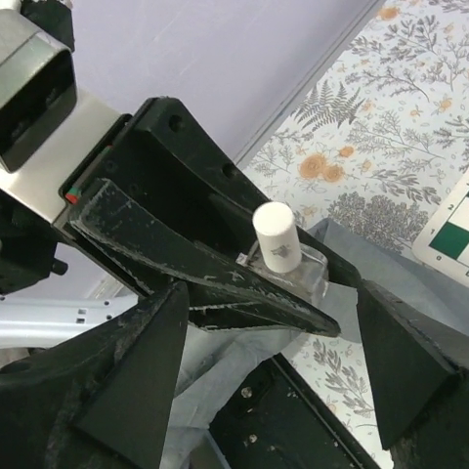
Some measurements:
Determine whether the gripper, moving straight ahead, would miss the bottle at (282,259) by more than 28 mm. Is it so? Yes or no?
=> No.
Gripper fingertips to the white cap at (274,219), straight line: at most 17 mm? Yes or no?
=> No.
